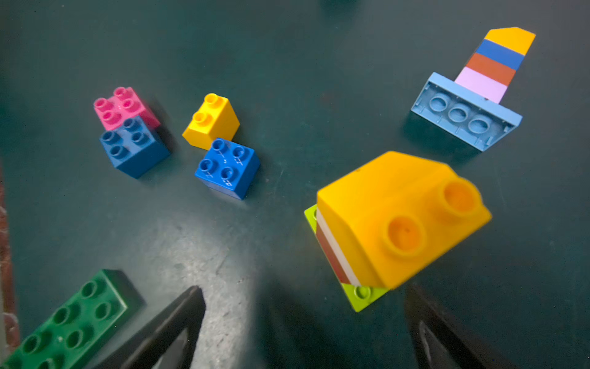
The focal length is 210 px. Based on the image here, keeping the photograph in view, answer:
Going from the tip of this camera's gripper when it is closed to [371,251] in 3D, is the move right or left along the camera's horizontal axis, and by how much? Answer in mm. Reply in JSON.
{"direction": "right", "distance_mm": 18}

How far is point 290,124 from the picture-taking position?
0.183 meters

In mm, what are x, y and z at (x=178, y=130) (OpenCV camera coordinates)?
(-106, -43, 184)

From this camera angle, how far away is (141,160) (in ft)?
0.523

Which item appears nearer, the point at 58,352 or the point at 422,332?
the point at 422,332

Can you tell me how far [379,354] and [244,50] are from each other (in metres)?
0.269

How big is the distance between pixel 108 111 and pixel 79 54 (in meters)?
0.133

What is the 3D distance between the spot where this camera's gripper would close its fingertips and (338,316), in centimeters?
4.8

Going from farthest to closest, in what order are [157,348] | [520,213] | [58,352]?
[520,213], [58,352], [157,348]

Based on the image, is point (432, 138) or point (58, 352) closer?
point (58, 352)

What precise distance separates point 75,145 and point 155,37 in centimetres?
13.8

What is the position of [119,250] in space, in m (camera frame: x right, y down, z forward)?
(-0.125, 0.045, 0.145)

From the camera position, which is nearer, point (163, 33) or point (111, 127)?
point (111, 127)

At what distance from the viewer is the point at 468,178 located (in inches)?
6.30

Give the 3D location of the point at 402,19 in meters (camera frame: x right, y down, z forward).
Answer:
(0.119, -0.174, 0.236)

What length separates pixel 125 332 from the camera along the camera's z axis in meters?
0.127

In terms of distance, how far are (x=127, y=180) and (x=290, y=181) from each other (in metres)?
0.132

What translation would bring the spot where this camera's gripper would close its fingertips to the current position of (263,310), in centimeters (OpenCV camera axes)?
(-2.2, 2.4, 3.4)

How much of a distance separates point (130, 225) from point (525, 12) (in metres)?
0.450

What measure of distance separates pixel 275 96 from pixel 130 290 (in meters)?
0.178

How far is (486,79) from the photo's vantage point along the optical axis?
160 mm

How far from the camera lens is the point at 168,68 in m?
0.214

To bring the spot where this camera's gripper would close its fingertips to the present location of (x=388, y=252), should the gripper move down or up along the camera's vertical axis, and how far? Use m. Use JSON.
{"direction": "up", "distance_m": 0.034}

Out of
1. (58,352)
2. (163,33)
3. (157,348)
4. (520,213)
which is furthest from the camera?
(163,33)

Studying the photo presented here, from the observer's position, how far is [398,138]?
17.6 centimetres

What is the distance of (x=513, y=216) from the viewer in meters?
0.149

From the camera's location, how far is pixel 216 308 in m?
0.130
